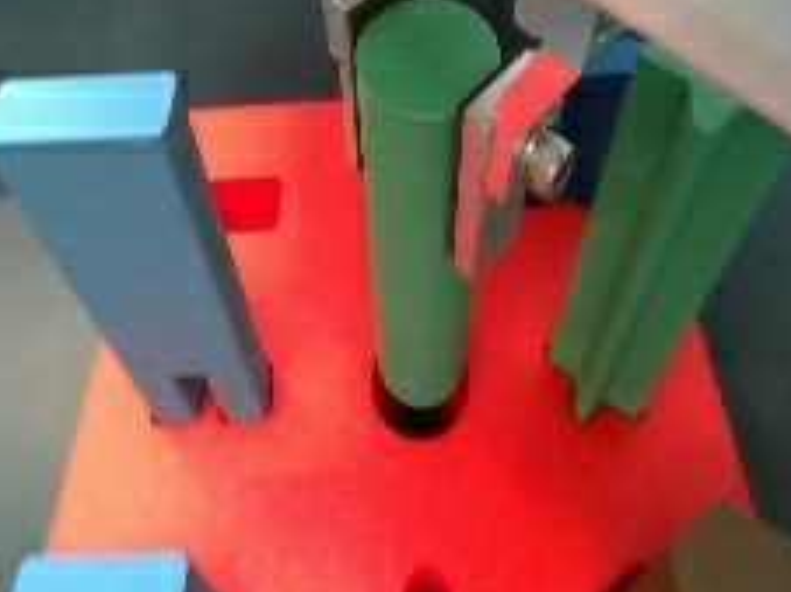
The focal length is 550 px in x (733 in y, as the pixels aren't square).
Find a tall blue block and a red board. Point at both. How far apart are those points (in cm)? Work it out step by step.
Tall blue block: pixel (106, 173), depth ≈ 11.8 cm
Red board: pixel (316, 520), depth ≈ 17.8 cm
Difference across the image ≈ 8.3 cm
Depth difference = 17.8 - 11.8 = 6.0 cm
Total distance = √(difference across the image² + depth difference²) = √(8.3² + 6.0²) = 10.2 cm
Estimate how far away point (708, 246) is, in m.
0.14
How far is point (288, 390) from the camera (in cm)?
19.8
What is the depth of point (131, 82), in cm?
11.9
